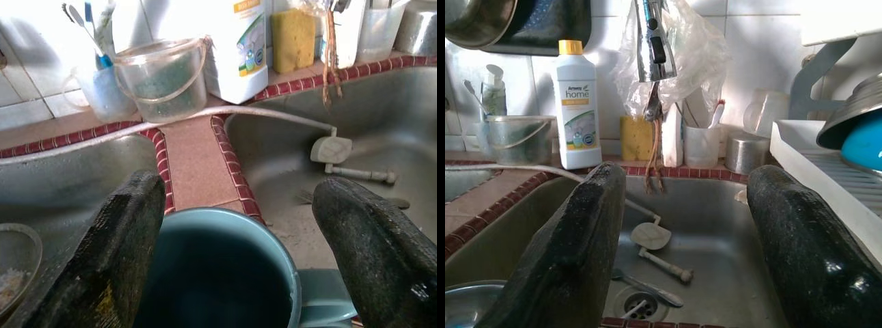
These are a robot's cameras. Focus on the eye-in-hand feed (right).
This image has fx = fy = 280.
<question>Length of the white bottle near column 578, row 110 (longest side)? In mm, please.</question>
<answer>230mm</answer>
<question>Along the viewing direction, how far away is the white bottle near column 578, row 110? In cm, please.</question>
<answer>49.6cm</answer>
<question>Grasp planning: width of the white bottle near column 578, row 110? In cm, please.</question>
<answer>7.2cm</answer>
